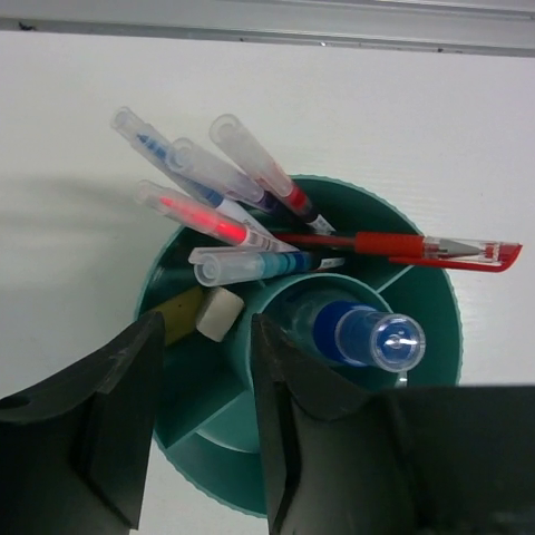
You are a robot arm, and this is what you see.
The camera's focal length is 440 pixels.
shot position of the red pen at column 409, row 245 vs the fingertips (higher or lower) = higher
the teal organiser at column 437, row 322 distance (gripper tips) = 12cm
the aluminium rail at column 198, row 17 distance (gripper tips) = 24cm
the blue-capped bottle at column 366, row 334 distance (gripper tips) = 5cm
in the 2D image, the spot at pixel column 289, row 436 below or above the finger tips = below
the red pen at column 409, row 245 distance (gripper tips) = 10cm
